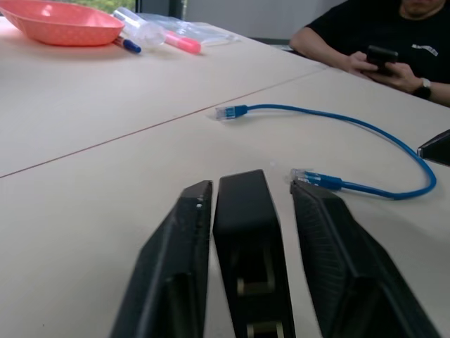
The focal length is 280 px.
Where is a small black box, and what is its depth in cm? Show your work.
Location: (242, 210)
Edges: (219, 263), (284, 252)
Size in pixels = sqrt((284 - 219)**2 + (263 - 252)**2) = 66 px
True size ~ 1.8 cm
Distance from the camera = focal length * true size / size in pixels = 280 * 1.8 / 66 = 7.6 cm
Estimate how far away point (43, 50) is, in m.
0.37
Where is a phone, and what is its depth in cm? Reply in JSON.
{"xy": [380, 53], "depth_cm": 81.3}
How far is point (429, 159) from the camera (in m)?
0.17
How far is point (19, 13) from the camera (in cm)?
42.5
